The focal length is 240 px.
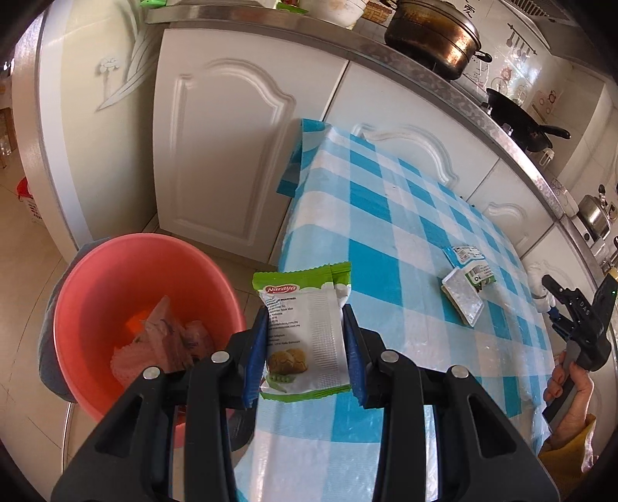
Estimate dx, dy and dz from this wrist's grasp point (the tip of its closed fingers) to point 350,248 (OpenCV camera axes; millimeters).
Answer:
(41, -39, 78)

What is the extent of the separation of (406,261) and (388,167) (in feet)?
0.755

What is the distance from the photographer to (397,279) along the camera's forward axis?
0.206 meters

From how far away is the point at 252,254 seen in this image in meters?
0.743

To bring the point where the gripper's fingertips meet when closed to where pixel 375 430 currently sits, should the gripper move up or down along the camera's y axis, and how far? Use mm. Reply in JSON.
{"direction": "down", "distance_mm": 77}

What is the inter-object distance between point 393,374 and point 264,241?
2.140 ft

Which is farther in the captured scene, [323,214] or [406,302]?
[323,214]

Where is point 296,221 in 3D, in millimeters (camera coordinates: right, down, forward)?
(-9, -29, 225)

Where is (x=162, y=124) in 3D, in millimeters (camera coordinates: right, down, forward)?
(-347, -309, 434)

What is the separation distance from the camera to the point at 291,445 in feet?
0.312

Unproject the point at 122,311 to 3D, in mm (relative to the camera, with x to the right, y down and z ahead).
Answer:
(-280, 91, 275)

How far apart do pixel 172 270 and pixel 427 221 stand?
35.3 centimetres

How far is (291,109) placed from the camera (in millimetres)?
410

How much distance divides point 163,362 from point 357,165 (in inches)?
15.38

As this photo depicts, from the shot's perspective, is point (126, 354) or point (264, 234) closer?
point (126, 354)

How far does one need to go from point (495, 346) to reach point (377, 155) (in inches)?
14.66

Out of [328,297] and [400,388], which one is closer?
[400,388]

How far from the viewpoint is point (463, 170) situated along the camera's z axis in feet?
1.455

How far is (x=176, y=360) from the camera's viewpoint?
0.283 metres

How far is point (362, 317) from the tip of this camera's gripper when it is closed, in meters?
0.056

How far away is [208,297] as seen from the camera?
272mm

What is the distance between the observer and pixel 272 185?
55.0 cm

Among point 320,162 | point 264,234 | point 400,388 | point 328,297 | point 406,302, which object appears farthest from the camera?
point 264,234

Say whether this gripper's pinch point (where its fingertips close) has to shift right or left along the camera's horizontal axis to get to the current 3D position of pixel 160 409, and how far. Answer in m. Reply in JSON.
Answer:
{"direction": "left", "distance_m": 0.043}

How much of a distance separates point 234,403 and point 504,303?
399 millimetres

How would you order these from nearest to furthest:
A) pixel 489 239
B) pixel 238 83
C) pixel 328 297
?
1. pixel 328 297
2. pixel 238 83
3. pixel 489 239

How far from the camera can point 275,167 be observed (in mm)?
513
